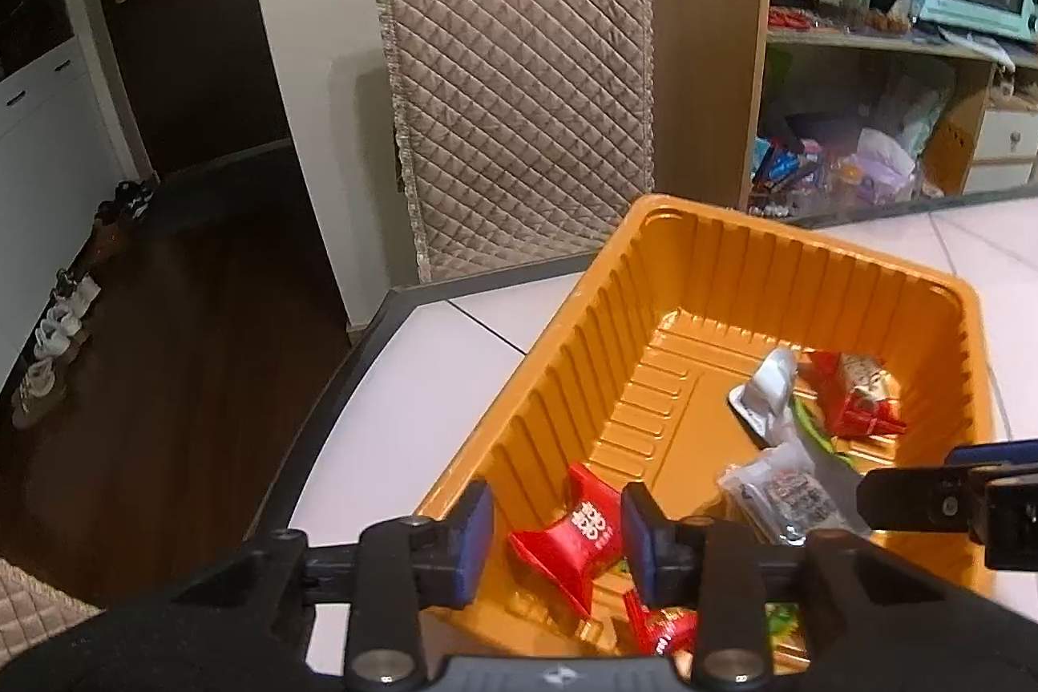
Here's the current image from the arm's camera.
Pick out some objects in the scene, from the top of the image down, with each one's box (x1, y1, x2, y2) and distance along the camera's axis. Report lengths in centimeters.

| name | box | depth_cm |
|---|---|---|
| shoe | [114, 180, 155, 223] | 207.9 |
| orange plastic basket | [419, 196, 992, 656] | 33.3 |
| shoe | [79, 203, 129, 269] | 186.6 |
| shoe | [54, 269, 101, 320] | 160.3 |
| shoe | [46, 301, 89, 348] | 150.2 |
| shoe | [34, 315, 79, 363] | 141.0 |
| red candy | [808, 351, 907, 438] | 28.3 |
| clear plastic snack packet | [718, 438, 849, 545] | 23.3 |
| red candy | [510, 463, 623, 618] | 22.9 |
| red candy | [624, 589, 698, 655] | 20.8 |

